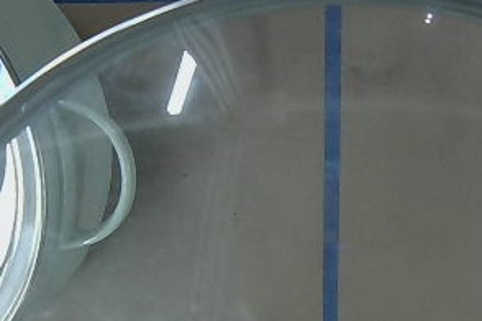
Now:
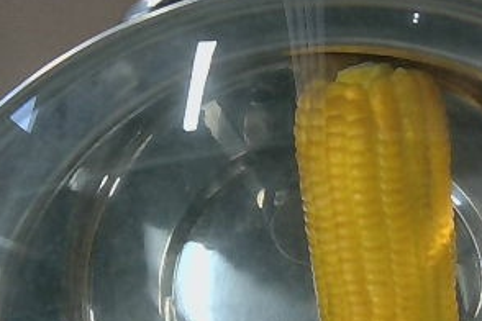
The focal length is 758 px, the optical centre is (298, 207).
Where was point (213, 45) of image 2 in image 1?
out of view
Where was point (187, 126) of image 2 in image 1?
out of view
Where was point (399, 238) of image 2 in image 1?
out of view
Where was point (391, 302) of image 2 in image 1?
out of view
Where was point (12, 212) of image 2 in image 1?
out of view
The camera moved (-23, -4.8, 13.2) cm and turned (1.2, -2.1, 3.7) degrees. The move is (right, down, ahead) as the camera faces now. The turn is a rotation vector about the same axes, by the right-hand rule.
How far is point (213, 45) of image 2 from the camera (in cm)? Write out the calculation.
In image 1: out of view, so can't triangulate
Depth by eye ≈ 20.1 cm
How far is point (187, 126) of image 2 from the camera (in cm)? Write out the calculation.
In image 1: out of view, so can't triangulate
Depth by eye ≈ 23.9 cm
